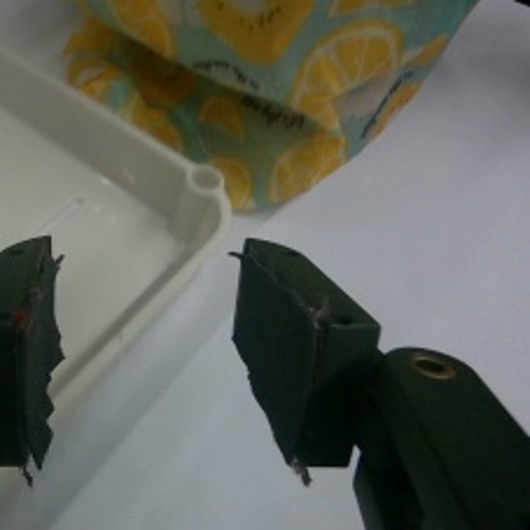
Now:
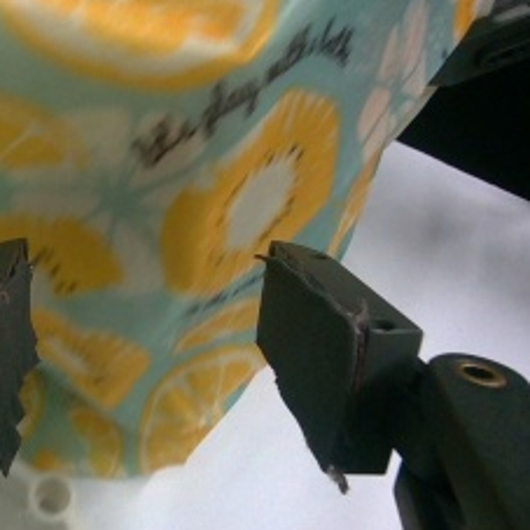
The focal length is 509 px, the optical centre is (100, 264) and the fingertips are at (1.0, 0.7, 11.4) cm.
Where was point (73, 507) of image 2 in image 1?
[223, 189]
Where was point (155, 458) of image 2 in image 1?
[285, 190]
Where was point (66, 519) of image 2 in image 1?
[218, 195]
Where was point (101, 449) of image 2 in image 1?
[234, 188]
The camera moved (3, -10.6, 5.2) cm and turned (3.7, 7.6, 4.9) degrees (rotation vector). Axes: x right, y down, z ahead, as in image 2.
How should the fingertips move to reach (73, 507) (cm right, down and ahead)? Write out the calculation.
In image 1: (223, 189)
Lens distortion: small
With the camera's turn undone = (223, 189) rotated by (-3.7, -7.6, -4.9) degrees = (148, 217)
Disparity in y = 217 - 507 = -290 px
Pixels from centre = 217 - 264 = -47 px
Depth = (focal length × move down - pixels from centre × move ahead) / disparity = (509 × (-10.6) - (-47) × 5.2) / (-290) = (-5395.4 - (-244.4)) / (-290) = -5151 / (-290) = 17.8 cm
Right of the camera = (x - centre x) × depth / focal length = (73 - 100) × 17.8 / 509 = -0.9 cm
Down from the camera = (y - centre y) × depth / focal length = (507 - 264) × 17.8 / 509 = 8.5 cm
From the fingertips = (right, down, depth) - fingertips = (-0.9, 8.5, 17.8) - (1.0, 0.7, 11.4) = (-1.9, 7.8, 6.4) cm
Would the fingertips close on that exact spot? no
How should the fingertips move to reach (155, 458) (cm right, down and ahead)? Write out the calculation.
In image 1: (285, 190)
Lens distortion: small
With the camera's turn undone = (285, 190) rotated by (-3.7, -7.6, -4.9) degrees = (205, 213)
Disparity in y = 213 - 458 = -245 px
Pixels from centre = 213 - 264 = -51 px
Depth = (focal length × move down - pixels from centre × move ahead) / disparity = (509 × (-10.6) - (-51) × 5.2) / (-245) = (-5395.4 - (-265.2)) / (-245) = -5130.2 / (-245) = 20.9 cm
Right of the camera = (x - centre x) × depth / focal length = (155 - 100) × 20.9 / 509 = 2.3 cm
Down from the camera = (y - centre y) × depth / focal length = (458 - 264) × 20.9 / 509 = 8.0 cm
From the fingertips = (right, down, depth) - fingertips = (2.3, 8.0, 20.9) - (1.0, 0.7, 11.4) = (1.3, 7.3, 9.5) cm
Would the fingertips close on that exact spot? no
